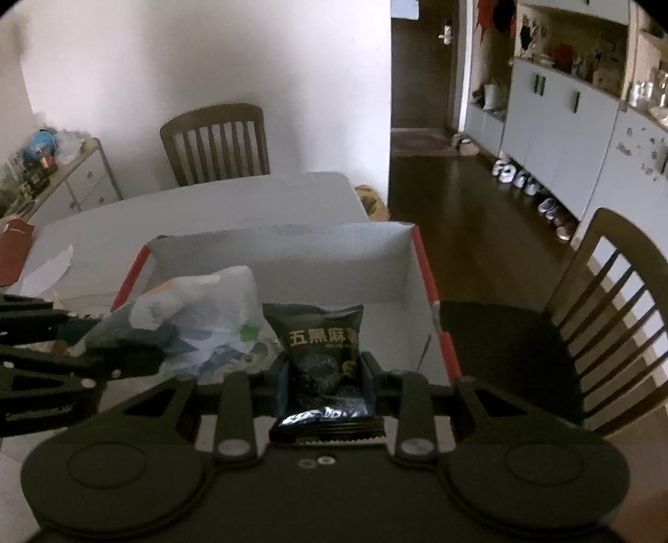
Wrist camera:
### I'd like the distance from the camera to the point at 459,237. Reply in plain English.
Looking through the camera, the point at 459,237 is about 163.9 cm away.

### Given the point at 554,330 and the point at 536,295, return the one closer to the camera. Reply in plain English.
Out of the point at 554,330 and the point at 536,295, closest to the camera is the point at 554,330.

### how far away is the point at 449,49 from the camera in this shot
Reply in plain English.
The point at 449,49 sits 210.4 cm from the camera.

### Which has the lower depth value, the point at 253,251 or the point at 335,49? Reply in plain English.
Between the point at 253,251 and the point at 335,49, the one that comes first in depth is the point at 253,251.

